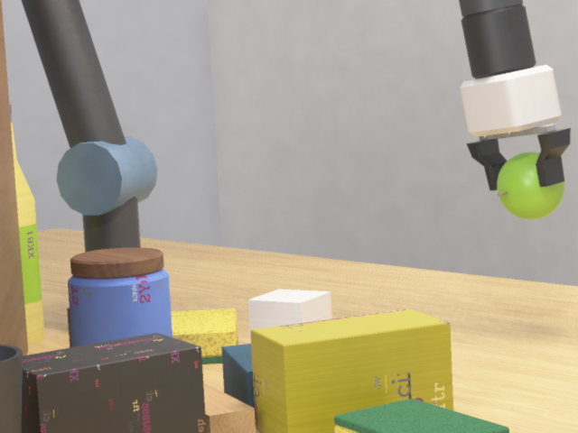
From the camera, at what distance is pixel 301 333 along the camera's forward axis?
1.03m

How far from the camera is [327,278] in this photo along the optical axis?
1695mm

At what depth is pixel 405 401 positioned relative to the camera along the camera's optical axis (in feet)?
3.29

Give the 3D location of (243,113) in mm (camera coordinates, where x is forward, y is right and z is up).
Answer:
(4643, -145, 329)

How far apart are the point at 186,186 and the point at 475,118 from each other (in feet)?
11.38

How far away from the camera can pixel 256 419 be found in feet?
3.47

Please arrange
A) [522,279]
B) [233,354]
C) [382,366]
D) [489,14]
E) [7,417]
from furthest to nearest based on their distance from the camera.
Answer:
[522,279] → [489,14] → [233,354] → [382,366] → [7,417]

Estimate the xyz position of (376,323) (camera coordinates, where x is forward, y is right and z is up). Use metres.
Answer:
(1.049, 0.063, -0.077)

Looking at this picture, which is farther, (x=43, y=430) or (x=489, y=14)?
(x=489, y=14)

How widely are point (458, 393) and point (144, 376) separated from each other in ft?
0.95

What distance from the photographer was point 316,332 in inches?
40.51

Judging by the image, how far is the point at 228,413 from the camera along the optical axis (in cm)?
102.3

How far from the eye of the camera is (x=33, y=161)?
14.484ft

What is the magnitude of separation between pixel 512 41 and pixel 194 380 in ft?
1.55

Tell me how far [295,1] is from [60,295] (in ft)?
9.14

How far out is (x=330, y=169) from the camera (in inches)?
169.42

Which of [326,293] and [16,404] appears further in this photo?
[326,293]
